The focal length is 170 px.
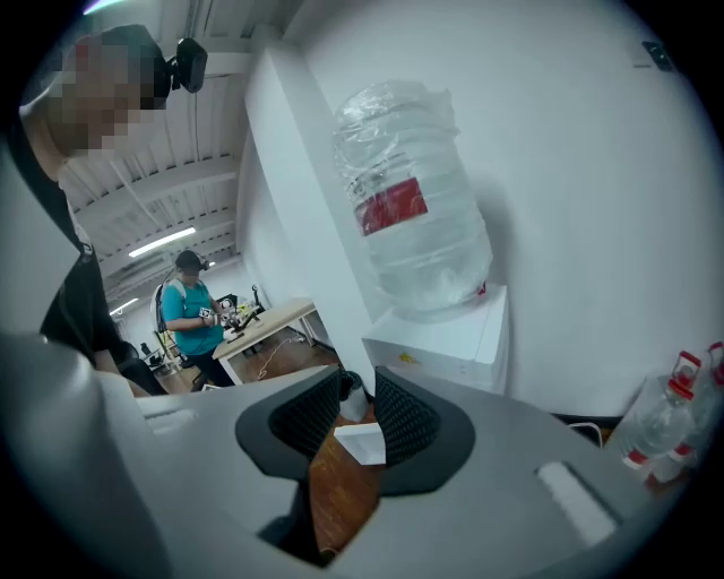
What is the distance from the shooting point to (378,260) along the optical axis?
1.090ft

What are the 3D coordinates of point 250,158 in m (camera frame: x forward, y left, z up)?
(1.697, 1.462, 1.673)

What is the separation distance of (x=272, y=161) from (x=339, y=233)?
27.49 inches

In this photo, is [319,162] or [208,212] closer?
[319,162]

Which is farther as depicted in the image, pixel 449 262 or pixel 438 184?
pixel 449 262

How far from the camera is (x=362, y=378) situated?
3.593 feet

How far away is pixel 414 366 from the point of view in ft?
1.046

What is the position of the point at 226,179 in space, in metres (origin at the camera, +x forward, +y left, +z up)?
(1.959, 2.075, 1.644)

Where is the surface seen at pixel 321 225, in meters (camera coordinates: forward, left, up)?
(0.695, 0.171, 0.258)

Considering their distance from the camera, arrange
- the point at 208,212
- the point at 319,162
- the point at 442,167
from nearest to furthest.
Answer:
the point at 442,167
the point at 319,162
the point at 208,212

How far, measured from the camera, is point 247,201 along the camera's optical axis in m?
2.413

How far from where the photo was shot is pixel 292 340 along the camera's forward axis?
2.892 metres

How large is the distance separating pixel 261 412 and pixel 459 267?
0.306 metres

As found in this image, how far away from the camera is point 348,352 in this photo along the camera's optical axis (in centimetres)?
105.2

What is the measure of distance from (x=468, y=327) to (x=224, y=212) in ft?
16.621

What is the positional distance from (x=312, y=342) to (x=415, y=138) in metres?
2.694

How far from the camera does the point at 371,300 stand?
0.719 meters

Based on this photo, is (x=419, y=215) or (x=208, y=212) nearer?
(x=419, y=215)

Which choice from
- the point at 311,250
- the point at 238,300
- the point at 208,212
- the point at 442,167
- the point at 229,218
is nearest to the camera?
the point at 442,167

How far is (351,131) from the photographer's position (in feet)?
0.751

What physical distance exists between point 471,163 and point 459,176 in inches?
13.35

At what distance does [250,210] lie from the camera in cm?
244.4

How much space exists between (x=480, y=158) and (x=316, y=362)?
240.9 cm
